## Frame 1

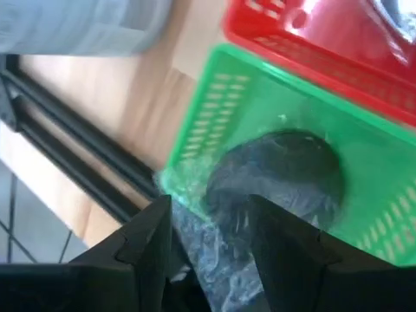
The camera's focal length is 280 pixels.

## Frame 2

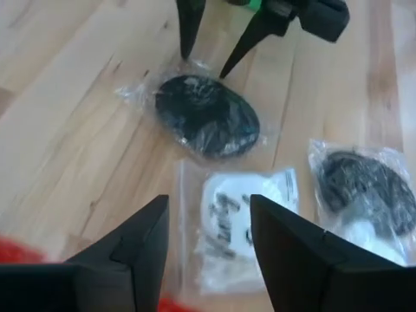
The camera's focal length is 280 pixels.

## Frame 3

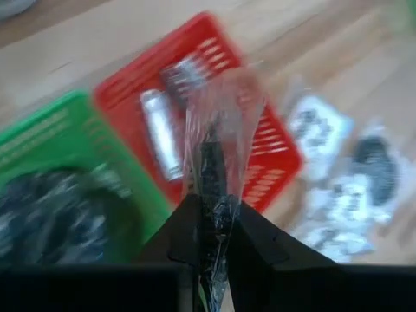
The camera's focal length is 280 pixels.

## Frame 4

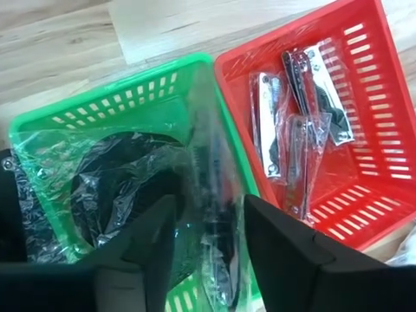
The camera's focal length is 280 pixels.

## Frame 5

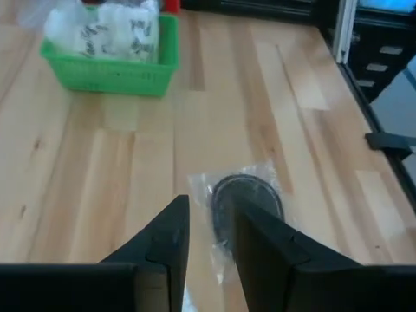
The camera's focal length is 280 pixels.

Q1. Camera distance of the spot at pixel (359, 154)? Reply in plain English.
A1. Estimated at 37.3 centimetres.

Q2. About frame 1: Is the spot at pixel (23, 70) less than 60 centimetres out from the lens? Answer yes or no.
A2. yes

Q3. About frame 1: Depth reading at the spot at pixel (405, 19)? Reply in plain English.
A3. 15.9 centimetres, roughly.

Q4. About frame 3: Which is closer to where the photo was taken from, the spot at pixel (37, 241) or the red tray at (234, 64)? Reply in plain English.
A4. I'd say the spot at pixel (37, 241).

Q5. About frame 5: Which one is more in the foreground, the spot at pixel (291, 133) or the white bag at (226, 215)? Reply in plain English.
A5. The white bag at (226, 215) is closer.

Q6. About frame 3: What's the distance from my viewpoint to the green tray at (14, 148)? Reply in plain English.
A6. The camera is 15.9 centimetres from the green tray at (14, 148).

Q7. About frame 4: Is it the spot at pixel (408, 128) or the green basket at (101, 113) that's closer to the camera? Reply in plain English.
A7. The green basket at (101, 113) is nearer.

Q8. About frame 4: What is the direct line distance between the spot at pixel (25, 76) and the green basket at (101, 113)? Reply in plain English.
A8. Around 6.6 centimetres.

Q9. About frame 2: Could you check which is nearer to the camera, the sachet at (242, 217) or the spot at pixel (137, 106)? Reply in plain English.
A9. That would be the sachet at (242, 217).

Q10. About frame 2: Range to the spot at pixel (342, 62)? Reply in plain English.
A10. It's 35.1 centimetres away.

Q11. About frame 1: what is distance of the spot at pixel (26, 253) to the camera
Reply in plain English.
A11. About 247.1 centimetres from the camera.

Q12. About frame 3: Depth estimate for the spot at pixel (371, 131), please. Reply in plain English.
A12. Roughly 37.9 centimetres.

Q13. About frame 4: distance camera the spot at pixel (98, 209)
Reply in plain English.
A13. 14.2 centimetres, roughly.

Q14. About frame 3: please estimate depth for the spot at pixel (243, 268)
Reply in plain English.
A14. It's about 7.9 centimetres away.

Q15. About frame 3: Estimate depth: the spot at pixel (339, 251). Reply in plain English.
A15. It's 29.9 centimetres away.

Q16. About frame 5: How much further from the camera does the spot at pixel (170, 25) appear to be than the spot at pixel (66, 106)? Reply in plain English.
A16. It's 5.4 centimetres farther away.

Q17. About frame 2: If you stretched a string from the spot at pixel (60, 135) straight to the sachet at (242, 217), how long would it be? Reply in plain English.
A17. Looks like 15.3 centimetres.

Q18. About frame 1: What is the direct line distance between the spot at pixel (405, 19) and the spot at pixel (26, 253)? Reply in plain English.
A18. Somewhere around 308.9 centimetres.

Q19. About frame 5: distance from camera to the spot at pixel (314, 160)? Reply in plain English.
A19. Estimated at 35.2 centimetres.

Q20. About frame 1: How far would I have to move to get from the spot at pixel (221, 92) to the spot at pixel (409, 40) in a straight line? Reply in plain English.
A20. Straight line: 10.9 centimetres.

